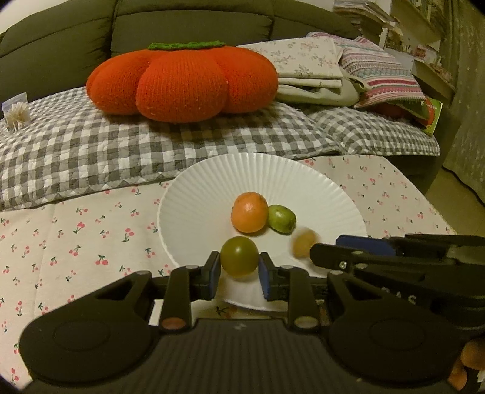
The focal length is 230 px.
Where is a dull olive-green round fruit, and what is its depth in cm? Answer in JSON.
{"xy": [239, 256], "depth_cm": 14.2}
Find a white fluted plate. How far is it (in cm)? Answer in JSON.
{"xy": [212, 188], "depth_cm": 25.7}
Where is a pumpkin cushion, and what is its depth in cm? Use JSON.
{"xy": [182, 80], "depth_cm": 25.2}
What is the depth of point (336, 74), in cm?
45.2
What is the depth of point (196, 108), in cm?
27.6
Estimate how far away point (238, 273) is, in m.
0.14
